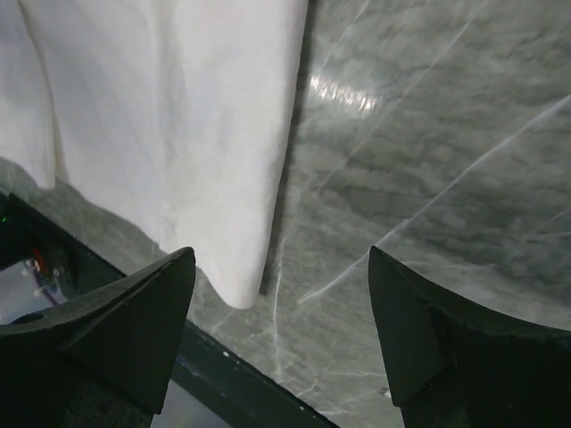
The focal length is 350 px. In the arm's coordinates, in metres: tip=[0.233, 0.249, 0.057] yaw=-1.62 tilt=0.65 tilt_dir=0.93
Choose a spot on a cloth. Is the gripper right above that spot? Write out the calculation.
Cloth: at (169, 94)
Where the gripper would land: (330, 209)
Gap right in the image: about -0.101 m
Gap up in the image: about 0.049 m
Image right, in the arm's axes = (cos(yaw), sin(yaw)) = (cos(-1.62), sin(-1.62)) = (-0.049, -0.999)
Image up, in the arm's axes = (-sin(yaw), cos(yaw)) = (0.999, -0.049)
Move = gap right * image right + gap up * image up = -0.101 * (-0.049, -0.999) + 0.049 * (0.999, -0.049) = (0.054, 0.098) m
Target = tip + move = (0.233, 0.249) + (0.054, 0.098) = (0.287, 0.347) m
Length of the move = sqrt(0.054^2 + 0.098^2) = 0.112 m
Lined up (within 0.02 m)? 0.112 >= 0.02, so no
